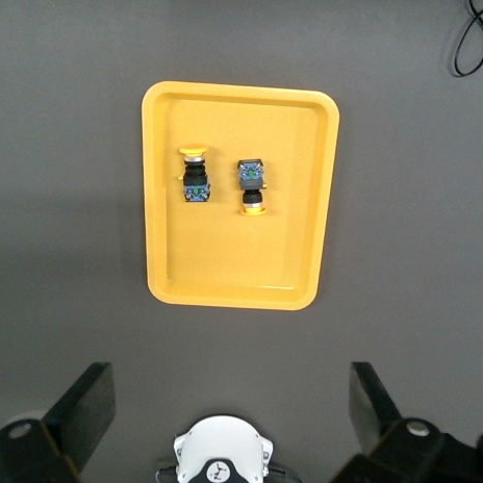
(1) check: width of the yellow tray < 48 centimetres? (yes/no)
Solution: Yes
